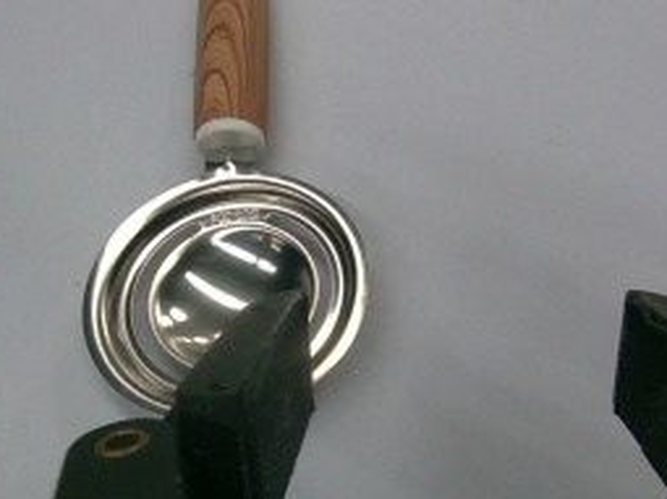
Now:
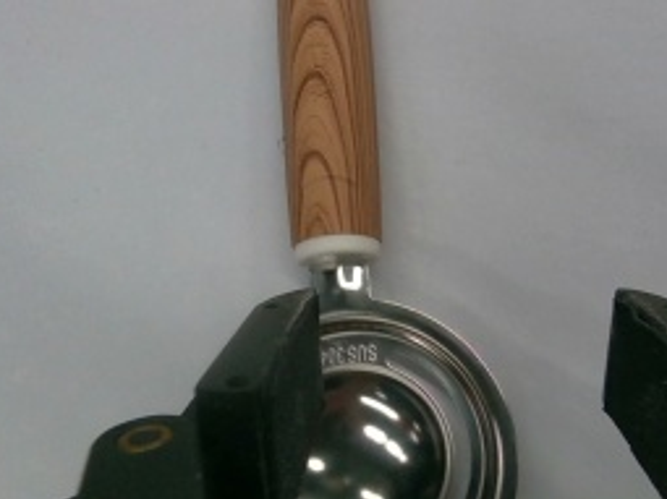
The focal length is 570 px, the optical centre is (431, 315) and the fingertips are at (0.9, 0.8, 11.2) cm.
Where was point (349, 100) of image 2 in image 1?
[245, 42]
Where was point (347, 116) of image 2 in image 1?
[243, 49]
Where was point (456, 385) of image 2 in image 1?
[327, 243]
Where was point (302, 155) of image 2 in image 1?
[205, 73]
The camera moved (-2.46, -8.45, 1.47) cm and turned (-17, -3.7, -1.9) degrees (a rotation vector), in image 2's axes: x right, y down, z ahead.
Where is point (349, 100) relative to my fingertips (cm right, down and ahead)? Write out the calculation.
Same point in image 1: (245, 42)
Lens distortion: small
With the camera's turn undone = (245, 42) rotated by (17, 3.7, 1.9) degrees = (263, -207)
Disparity in y = -207 - 100 = -307 px
Pixels from centre = -207 - 315 = -522 px
Depth = (focal length * move down - pixels from centre * move ahead) / disparity = (570 * (-8.45) - (-522) * 1.47) / (-307) = (-4816.5 - (-767.34)) / (-307) = -4049.16 / (-307) = 13.2 cm
Right of the camera = (x - centre x) * depth / focal length = (349 - 431) * 13.2 / 570 = -1.9 cm
Down from the camera = (y - centre y) * depth / focal length = (100 - 315) * 13.2 / 570 = -5.0 cm
Offset = (right, down, depth) - fingertips = (-1.9, -5.0, 13.2) - (0.9, 0.8, 11.2) = (-2.8, -5.8, 2.0) cm
Between the fingers? no
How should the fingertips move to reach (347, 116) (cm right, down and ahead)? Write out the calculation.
Same point in image 1: (243, 49)
Lens distortion: small
With the camera's turn undone = (243, 49) rotated by (17, 3.7, 1.9) degrees = (261, -197)
Disparity in y = -197 - 116 = -313 px
Pixels from centre = -197 - 315 = -512 px
Depth = (focal length * move down - pixels from centre * move ahead) / disparity = (570 * (-8.45) - (-512) * 1.47) / (-313) = (-4816.5 - (-752.64)) / (-313) = -4063.86 / (-313) = 13.0 cm
Right of the camera = (x - centre x) * depth / focal length = (347 - 431) * 13.0 / 570 = -1.9 cm
Down from the camera = (y - centre y) * depth / focal length = (116 - 315) * 13.0 / 570 = -4.5 cm
Offset = (right, down, depth) - fingertips = (-1.9, -4.5, 13.0) - (0.9, 0.8, 11.2) = (-2.8, -5.3, 1.8) cm
Between the fingers? no
